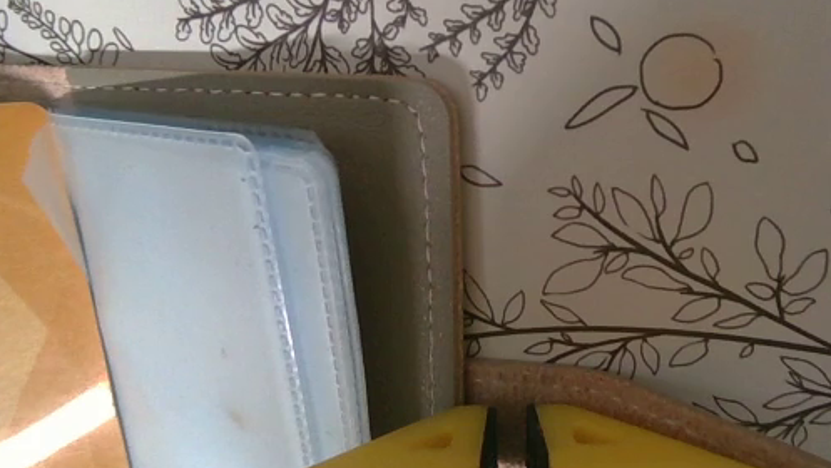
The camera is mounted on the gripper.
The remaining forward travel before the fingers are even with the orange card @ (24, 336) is 1 centimetre.
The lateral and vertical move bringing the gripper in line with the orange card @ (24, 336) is 8 centimetres left and 1 centimetre up.
